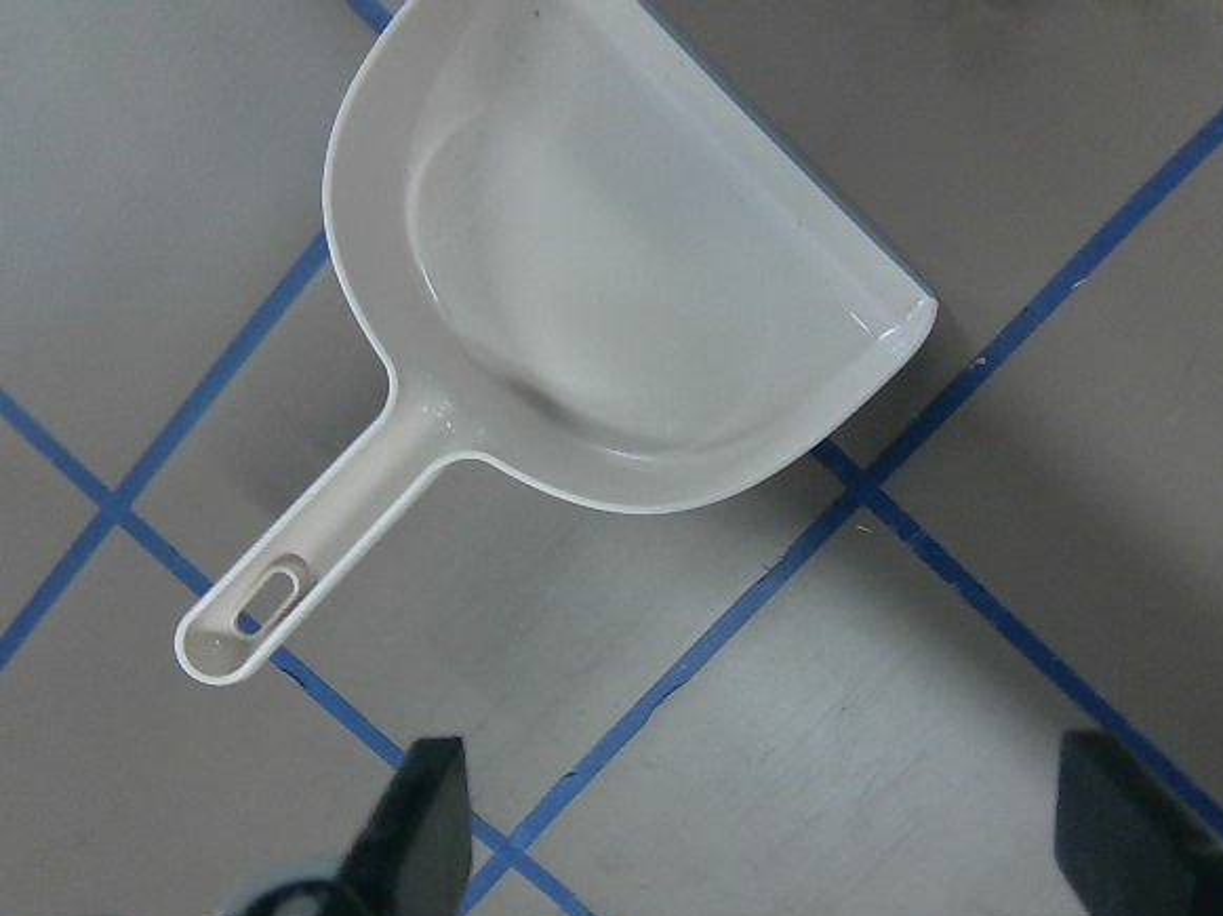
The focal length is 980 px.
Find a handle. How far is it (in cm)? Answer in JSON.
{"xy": [236, 626], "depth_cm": 35.8}
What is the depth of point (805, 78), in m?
0.40
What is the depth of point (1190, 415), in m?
0.41
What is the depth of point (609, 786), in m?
0.45
